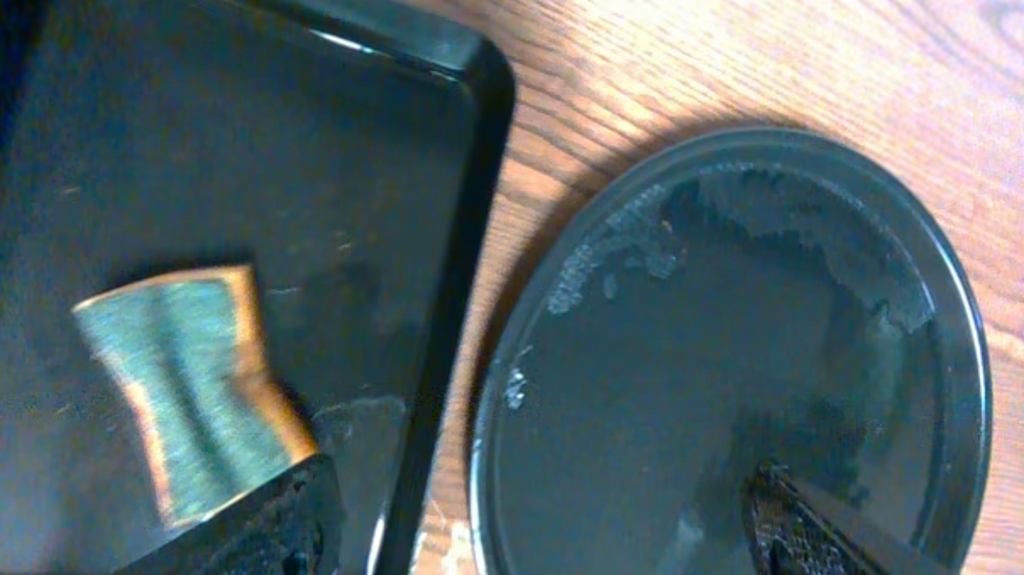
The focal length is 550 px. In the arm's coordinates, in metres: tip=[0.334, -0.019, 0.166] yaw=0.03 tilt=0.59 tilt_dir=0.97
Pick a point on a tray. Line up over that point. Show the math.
Tray: at (259, 127)
Going straight down, the gripper lands at: (406, 366)
Error right in the picture ≈ -0.063 m
Error up in the picture ≈ 0.105 m
Picture right, in the arm's axes = (cos(yaw), sin(yaw)) = (cos(0.03), sin(0.03)) = (1.000, 0.030)
Picture up, in the arm's axes = (-sin(yaw), cos(yaw)) = (-0.030, 1.000)
Move = error right × picture right + error up × picture up = -0.063 × (1.000, 0.030) + 0.105 × (-0.030, 1.000) = (-0.066, 0.103) m
Goal = tip + move = (0.334, -0.019) + (-0.066, 0.103) = (0.268, 0.084) m
Distance to move = √((-0.066)² + 0.103²) = 0.122 m
Lined up to begin with (within 0.02 m)? 0.122 ≥ 0.02, so no
